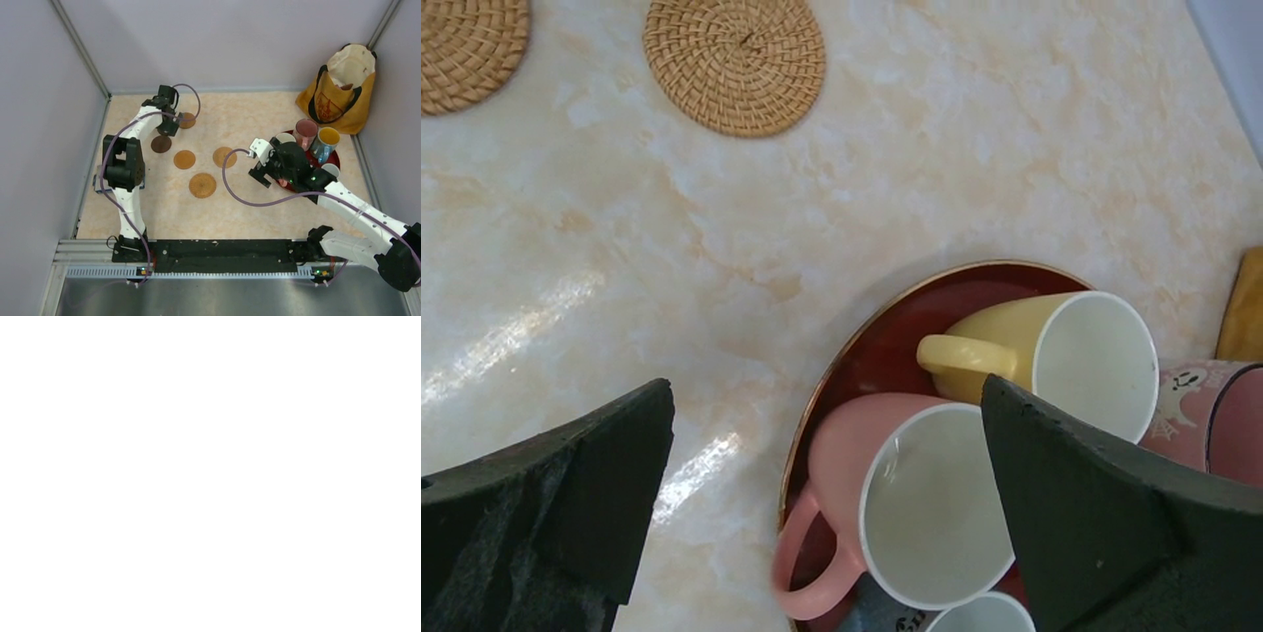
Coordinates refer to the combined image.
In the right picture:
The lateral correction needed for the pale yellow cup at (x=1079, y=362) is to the right.
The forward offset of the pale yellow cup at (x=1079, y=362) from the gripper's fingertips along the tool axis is eight centimetres.
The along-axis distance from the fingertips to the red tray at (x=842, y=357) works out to eight centimetres.
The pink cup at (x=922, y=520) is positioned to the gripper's right.
